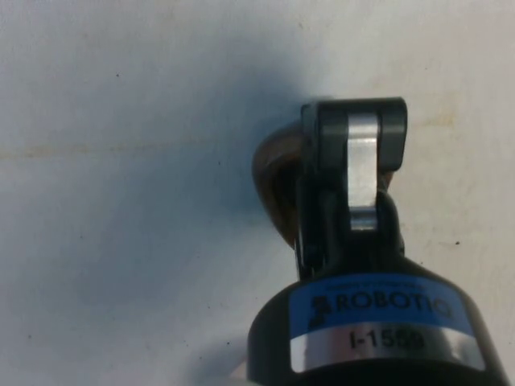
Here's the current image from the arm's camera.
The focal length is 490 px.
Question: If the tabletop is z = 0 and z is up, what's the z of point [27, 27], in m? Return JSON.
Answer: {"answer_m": 0.000}

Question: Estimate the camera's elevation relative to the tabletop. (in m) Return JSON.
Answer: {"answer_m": 0.226}

